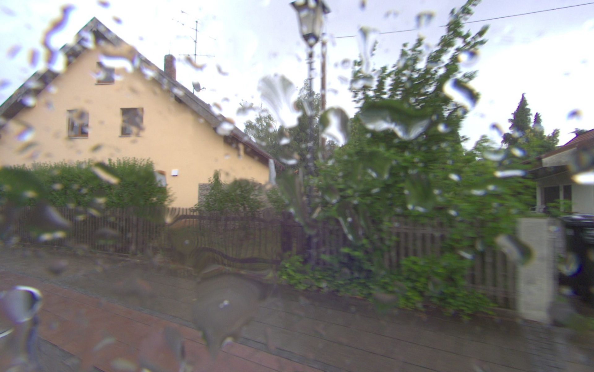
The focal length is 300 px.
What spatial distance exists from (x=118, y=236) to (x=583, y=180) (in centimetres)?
2321

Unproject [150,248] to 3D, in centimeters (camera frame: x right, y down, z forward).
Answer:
(-316, 117, 653)

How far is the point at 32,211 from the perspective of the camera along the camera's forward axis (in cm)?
846

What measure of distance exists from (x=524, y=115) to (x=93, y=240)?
36.3m

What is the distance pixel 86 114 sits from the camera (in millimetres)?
13583

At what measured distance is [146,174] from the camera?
6.94 meters

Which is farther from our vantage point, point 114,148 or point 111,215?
point 114,148

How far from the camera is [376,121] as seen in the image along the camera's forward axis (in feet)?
17.1

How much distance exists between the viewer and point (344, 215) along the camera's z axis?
162 inches

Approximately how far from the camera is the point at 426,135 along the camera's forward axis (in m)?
4.45

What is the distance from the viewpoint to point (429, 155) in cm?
431

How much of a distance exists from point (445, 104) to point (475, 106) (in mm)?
742

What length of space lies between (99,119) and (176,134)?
145 inches

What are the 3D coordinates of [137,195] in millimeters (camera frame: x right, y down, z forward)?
(-3698, 87, 7010)

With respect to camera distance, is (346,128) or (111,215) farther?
(346,128)

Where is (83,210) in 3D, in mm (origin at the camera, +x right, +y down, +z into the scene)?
(-5289, 445, 7522)

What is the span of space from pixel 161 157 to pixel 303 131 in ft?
94.4

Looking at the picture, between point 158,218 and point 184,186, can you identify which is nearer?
point 158,218

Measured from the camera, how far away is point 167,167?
12.9 m

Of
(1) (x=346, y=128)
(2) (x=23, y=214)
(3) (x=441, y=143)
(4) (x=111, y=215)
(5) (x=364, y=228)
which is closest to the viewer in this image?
(5) (x=364, y=228)

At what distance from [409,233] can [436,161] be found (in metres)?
1.49

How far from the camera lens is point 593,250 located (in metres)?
3.68

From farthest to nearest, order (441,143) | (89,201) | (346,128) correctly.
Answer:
(346,128)
(89,201)
(441,143)
